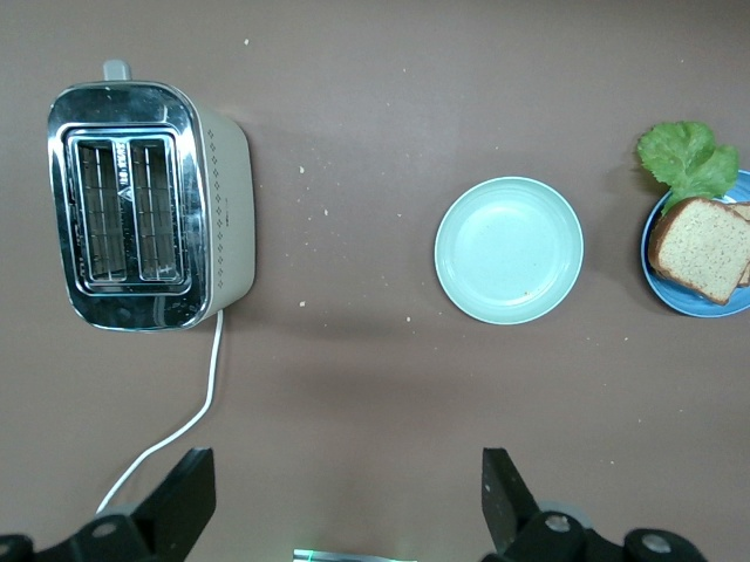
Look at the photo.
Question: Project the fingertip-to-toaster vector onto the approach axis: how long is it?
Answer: The toaster: 32.0 centimeters.

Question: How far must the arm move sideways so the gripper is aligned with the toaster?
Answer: I'd say 22.6 centimeters left.

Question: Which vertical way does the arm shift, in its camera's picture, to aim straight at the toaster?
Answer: The answer is up.

